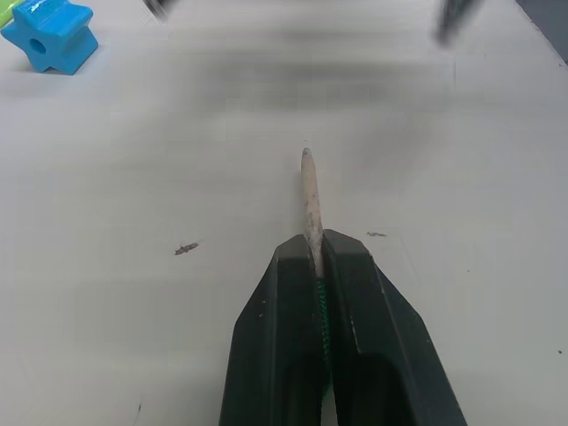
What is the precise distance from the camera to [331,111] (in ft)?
0.494

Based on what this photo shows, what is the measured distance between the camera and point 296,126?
0.146m

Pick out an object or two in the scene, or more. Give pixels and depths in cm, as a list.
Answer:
- blue block (47,40): 16.2 cm

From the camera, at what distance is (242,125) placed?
14.8 centimetres

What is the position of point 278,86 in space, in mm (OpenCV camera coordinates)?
(-3, -59, 163)

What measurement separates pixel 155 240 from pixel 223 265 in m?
0.025

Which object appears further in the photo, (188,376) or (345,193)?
(345,193)

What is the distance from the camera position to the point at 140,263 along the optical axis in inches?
4.37

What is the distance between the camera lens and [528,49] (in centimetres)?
17.5

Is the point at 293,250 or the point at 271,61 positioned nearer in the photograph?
the point at 293,250

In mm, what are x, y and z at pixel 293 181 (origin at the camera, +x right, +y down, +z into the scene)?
(3, -12, 127)

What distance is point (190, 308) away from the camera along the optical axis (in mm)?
102

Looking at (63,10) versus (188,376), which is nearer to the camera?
(188,376)

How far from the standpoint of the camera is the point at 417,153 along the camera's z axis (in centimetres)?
13.5

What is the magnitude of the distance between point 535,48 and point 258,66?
14.0cm

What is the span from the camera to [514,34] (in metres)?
0.184

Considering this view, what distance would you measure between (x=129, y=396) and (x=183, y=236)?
0.048 metres

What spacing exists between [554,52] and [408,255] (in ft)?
0.487
